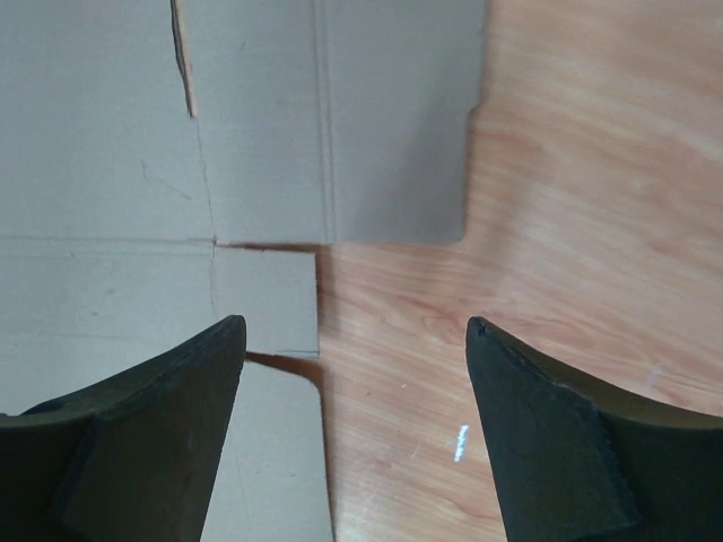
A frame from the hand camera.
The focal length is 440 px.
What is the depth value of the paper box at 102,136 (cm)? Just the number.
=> 21.7
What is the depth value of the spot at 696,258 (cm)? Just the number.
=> 19.1
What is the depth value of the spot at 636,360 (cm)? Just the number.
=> 21.2
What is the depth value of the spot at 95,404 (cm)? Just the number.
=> 7.7
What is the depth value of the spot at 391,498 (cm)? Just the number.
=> 26.9
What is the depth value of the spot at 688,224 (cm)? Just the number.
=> 18.7
